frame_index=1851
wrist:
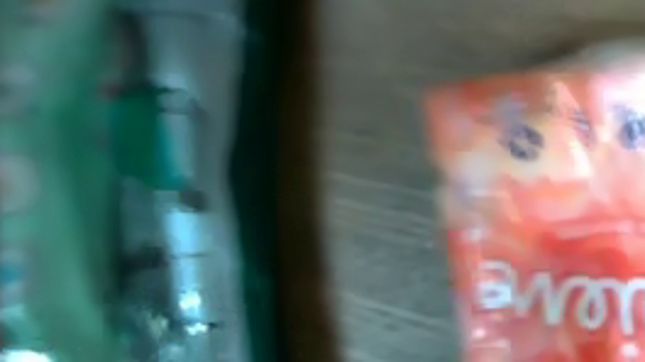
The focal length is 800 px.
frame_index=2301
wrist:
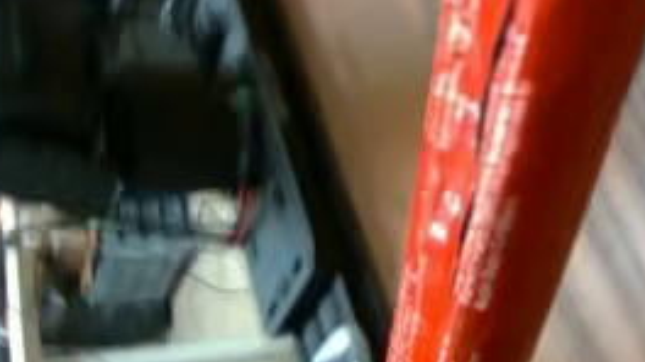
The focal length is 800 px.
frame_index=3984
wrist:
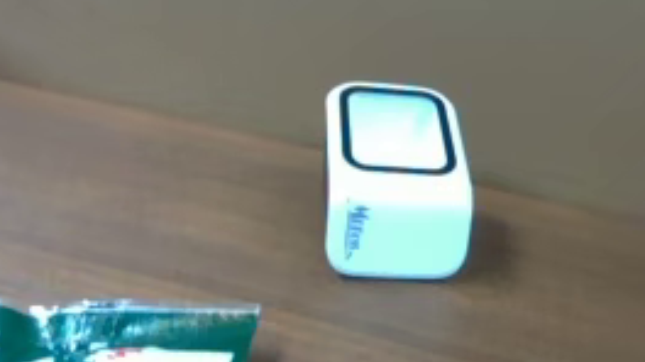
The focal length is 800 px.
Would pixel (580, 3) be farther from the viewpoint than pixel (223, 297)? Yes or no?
yes

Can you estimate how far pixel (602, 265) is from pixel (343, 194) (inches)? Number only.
7.6

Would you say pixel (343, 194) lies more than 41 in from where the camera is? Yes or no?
no

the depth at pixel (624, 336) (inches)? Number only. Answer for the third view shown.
17.6

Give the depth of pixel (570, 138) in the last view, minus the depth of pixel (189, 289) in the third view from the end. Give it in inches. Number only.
16.6

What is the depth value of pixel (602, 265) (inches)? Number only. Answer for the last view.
20.6

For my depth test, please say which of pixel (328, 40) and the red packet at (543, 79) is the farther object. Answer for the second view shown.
pixel (328, 40)

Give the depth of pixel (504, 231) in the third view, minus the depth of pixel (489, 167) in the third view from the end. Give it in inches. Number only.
17.8

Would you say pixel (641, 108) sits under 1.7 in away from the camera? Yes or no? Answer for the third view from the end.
no

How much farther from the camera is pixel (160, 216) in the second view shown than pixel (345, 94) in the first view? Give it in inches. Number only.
7.7

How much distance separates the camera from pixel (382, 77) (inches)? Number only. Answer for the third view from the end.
5.9

